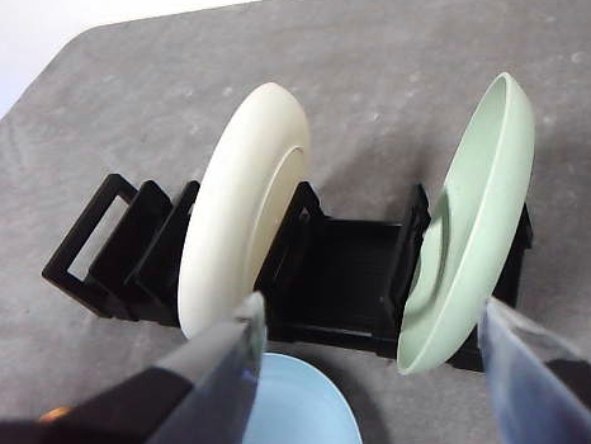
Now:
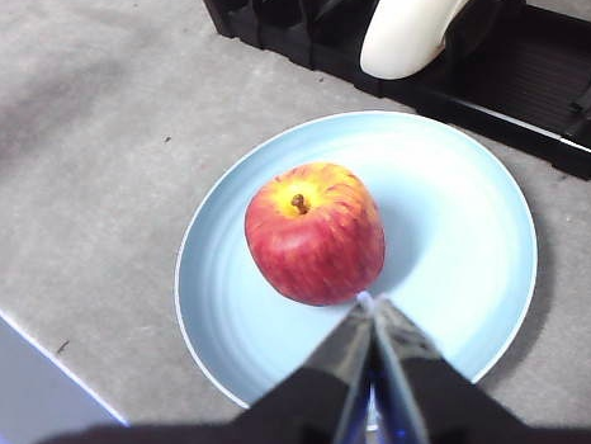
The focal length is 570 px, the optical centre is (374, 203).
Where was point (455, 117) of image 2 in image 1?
[295, 336]
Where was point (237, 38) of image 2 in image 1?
[115, 317]
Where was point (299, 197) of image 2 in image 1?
out of view
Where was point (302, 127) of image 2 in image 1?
hidden
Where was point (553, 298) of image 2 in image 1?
out of view
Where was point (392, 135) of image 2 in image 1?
hidden
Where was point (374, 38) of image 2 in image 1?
[189, 334]
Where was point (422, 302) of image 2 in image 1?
out of view
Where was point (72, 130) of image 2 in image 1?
out of view
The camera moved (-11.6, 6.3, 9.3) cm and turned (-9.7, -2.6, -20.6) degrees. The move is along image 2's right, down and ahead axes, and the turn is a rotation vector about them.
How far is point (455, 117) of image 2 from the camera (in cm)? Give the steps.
In image 1: (295, 336)
Lens distortion: small
Without the rotation = (295, 336) rotated by (9.7, 2.6, 20.6) degrees = (298, 208)
Shift in x = 298 - 455 = -157 px
Pixels from centre = 298 - 374 = -76 px
Depth = (focal length * move right - pixels from centre * move ahead) / shift = (570 * (-11.6) - (-76) * 9.3) / (-157) = (-6612 - (-706.8)) / (-157) = -5905.2 / (-157) = 37.6 cm
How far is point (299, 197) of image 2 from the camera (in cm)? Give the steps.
In image 1: out of view, so can't triangulate
Depth by eye ≈ 28.6 cm
